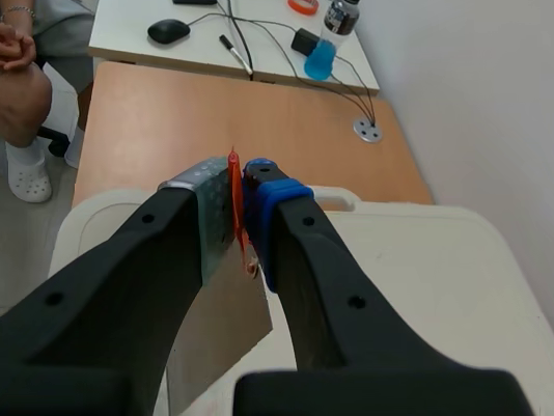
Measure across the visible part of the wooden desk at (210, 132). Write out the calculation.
Real size: about 68.6 cm
Endpoints: (85, 133), (402, 132)
Apparent size = sqrt((402 - 85)^2 + (133 - 132)^2) = 317 px
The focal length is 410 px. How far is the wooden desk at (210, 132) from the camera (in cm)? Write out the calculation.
Depth = focal length * real size / apparent size = 410 * 68.6 / 317 = 88.7 cm
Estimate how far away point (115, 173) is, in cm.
67.5
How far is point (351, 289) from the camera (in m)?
0.068
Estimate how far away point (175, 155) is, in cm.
73.3
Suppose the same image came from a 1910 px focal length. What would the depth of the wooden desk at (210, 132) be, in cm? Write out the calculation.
Depth = focal length * real size / apparent size = 1910 * 68.6 / 317 = 413.3 cm
